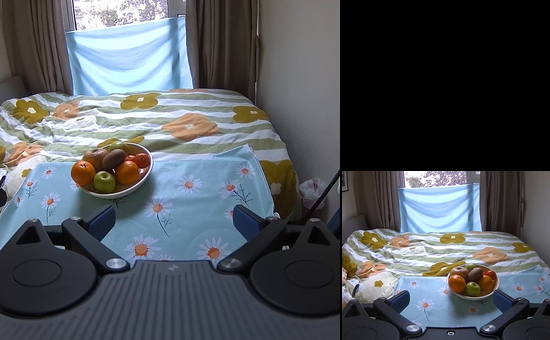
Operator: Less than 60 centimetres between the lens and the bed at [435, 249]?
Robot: no
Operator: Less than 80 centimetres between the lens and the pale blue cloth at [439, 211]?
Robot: no
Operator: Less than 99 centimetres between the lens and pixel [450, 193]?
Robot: no
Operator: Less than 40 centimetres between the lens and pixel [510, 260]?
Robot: no
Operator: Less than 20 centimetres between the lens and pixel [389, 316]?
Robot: yes
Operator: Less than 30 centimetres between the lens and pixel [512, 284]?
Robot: no
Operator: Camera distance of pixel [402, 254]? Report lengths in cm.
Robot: 115.8 centimetres
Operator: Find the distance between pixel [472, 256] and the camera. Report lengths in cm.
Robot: 104.3 centimetres
